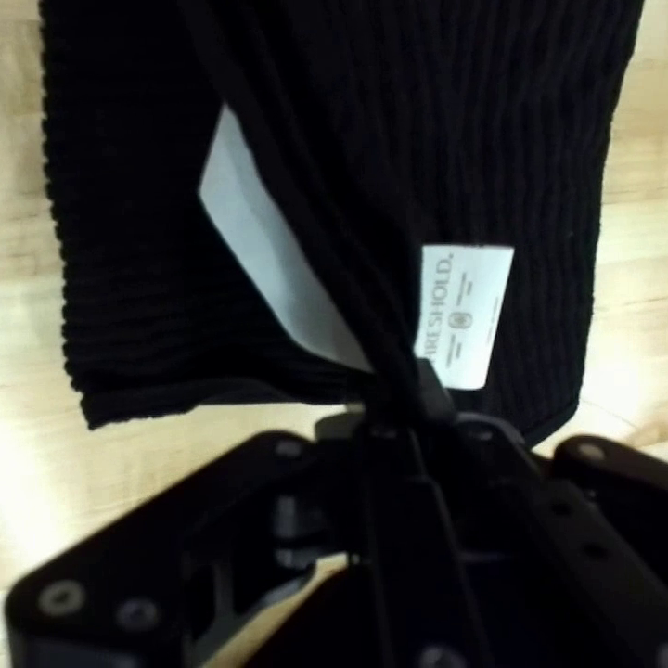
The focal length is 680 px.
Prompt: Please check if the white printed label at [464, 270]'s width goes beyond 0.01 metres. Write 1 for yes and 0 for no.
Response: 1

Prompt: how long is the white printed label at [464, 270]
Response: Approx. 0.038 metres

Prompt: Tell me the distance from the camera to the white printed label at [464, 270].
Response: Approx. 0.173 metres

